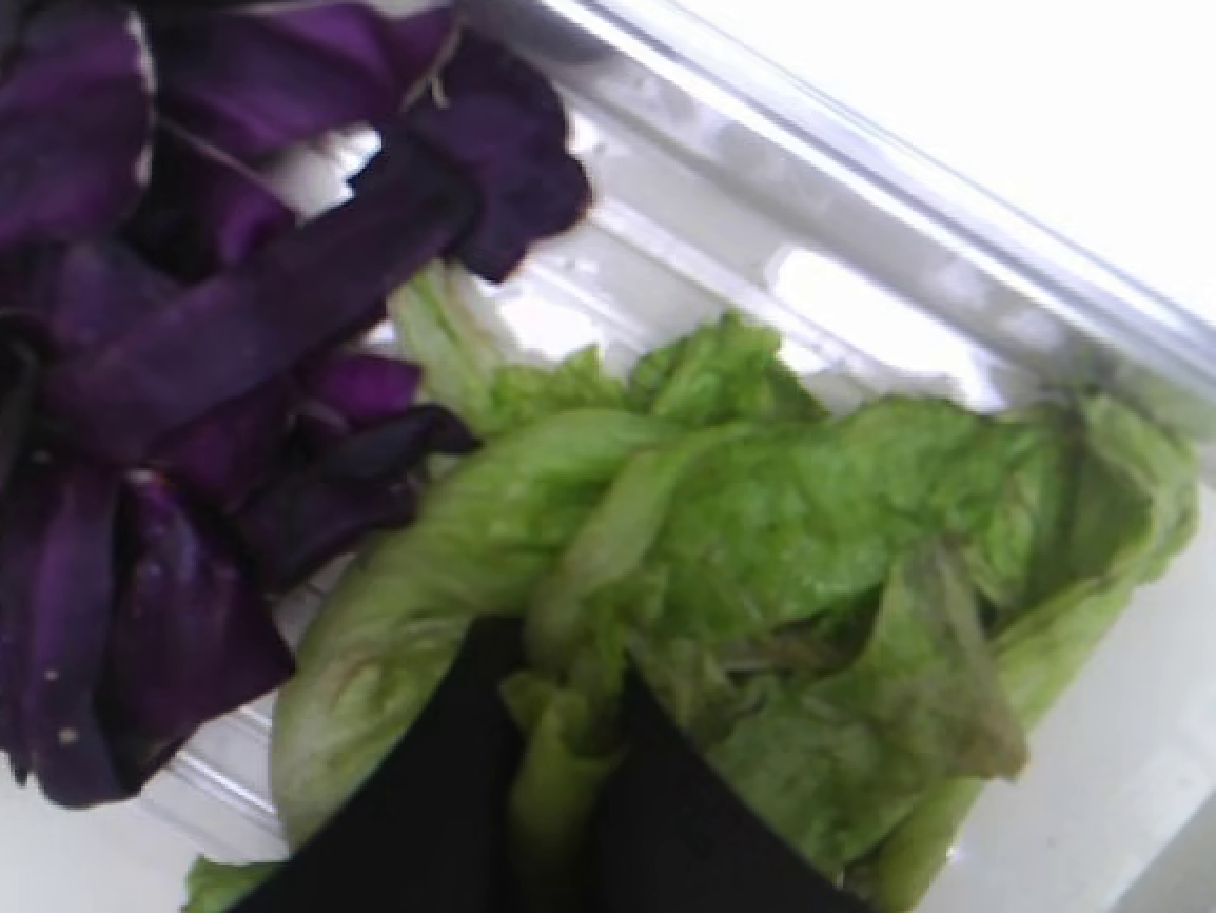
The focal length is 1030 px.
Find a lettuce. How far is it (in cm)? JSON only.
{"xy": [753, 557], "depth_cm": 11.3}
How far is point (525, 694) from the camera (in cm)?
9.6
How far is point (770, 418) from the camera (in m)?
0.117
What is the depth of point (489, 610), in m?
0.120
